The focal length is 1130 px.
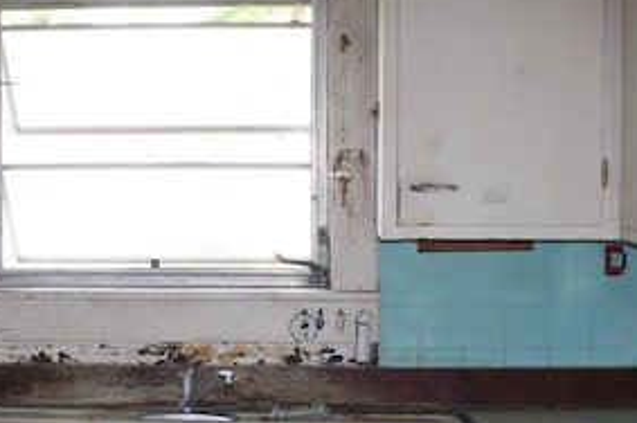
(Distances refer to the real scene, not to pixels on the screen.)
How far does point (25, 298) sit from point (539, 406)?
1441 millimetres

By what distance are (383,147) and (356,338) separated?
590 mm

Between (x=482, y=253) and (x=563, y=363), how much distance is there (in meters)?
0.37

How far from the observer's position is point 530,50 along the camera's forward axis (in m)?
2.79

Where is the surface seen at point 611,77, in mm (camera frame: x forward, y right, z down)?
(2787, 696, -317)

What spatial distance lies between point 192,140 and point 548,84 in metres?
1.00

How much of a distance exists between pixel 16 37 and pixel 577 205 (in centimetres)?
160

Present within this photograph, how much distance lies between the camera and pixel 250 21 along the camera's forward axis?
10.4 ft

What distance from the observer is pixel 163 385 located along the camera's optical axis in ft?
10.1

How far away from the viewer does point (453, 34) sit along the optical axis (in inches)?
110

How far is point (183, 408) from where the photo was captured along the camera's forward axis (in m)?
2.99

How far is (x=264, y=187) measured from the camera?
320 centimetres

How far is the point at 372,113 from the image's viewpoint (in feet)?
10.2

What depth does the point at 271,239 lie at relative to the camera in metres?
3.20

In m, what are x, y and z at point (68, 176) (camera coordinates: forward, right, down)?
(3.20, -0.71, -0.10)

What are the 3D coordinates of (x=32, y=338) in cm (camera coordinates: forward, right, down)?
(310, -80, 35)

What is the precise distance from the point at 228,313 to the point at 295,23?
826mm

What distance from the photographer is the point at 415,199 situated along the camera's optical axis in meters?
2.78
